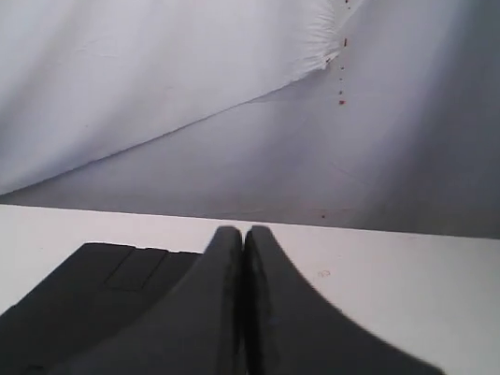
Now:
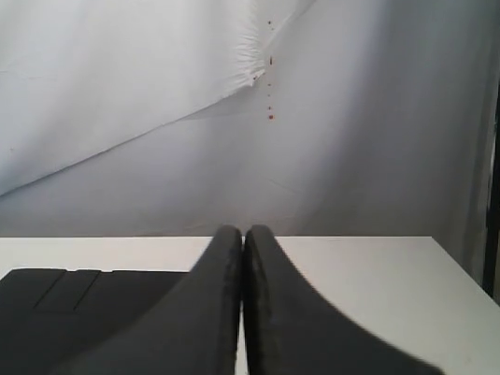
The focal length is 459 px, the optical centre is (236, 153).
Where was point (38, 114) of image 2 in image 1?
[112, 93]
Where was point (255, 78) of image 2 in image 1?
[328, 60]
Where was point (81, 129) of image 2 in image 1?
[151, 109]
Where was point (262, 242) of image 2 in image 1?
on the gripper
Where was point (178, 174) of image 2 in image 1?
[244, 157]
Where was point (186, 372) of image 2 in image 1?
on the gripper
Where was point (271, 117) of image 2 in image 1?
[342, 102]
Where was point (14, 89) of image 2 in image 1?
[90, 67]
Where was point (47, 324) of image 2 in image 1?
[116, 300]
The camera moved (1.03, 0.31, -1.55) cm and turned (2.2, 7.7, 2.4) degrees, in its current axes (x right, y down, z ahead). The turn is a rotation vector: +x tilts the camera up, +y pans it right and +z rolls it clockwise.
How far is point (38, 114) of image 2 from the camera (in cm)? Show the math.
Match in image 1: (112, 93)
Lens distortion: small
Without the rotation = (112, 93) rotated by (-2.2, -7.7, -2.4) degrees = (41, 115)
Parallax in x = 41 - 38 = 3 px, too small to triangulate
Depth by eye ≈ 90.9 cm
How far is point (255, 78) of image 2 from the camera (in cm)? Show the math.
Match in image 1: (328, 60)
Lens distortion: small
Without the rotation = (328, 60) rotated by (-2.2, -7.7, -2.4) degrees = (261, 77)
Parallax in x = 261 - 255 = 6 px, too small to triangulate
Depth by eye ≈ 88.2 cm
